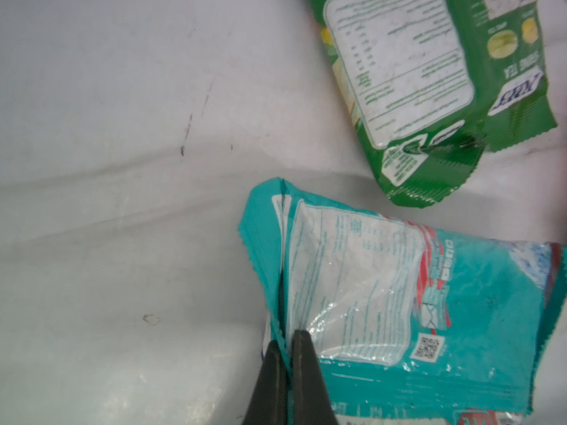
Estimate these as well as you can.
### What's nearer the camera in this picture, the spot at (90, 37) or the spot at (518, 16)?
spot at (90, 37)

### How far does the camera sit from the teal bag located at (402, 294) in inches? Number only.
4.0

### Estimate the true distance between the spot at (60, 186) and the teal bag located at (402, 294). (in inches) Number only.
5.4

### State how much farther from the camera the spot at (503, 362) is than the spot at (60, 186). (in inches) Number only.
1.2

